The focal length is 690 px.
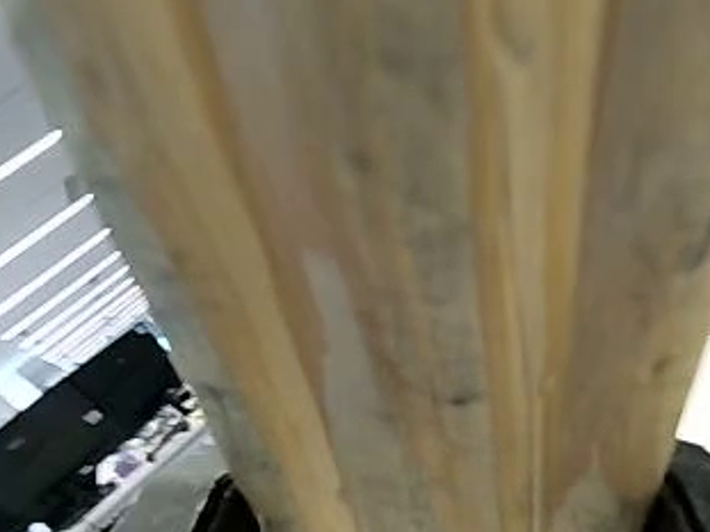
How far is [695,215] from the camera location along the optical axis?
0.163 feet

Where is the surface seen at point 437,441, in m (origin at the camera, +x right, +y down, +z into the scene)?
(0.007, 0.016, 0.060)

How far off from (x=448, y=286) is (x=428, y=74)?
1.6 cm

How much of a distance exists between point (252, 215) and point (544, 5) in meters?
0.023

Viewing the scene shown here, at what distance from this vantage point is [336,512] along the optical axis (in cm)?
6.7

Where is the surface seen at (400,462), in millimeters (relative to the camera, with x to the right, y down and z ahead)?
(4, 18, 62)

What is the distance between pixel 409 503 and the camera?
2.55 inches

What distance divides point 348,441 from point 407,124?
0.029 m

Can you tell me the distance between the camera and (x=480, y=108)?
4.5 centimetres

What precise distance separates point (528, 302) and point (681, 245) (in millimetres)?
12

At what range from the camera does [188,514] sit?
0.225ft

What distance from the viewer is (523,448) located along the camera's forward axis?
0.060 m

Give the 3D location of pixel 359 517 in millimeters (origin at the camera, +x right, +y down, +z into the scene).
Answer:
(0, 25, 67)

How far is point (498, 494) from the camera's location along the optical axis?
0.063 metres

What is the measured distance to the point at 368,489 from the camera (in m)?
0.064

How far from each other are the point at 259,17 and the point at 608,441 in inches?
1.72

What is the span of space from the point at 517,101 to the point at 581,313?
18 mm

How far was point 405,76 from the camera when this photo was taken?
0.045 meters
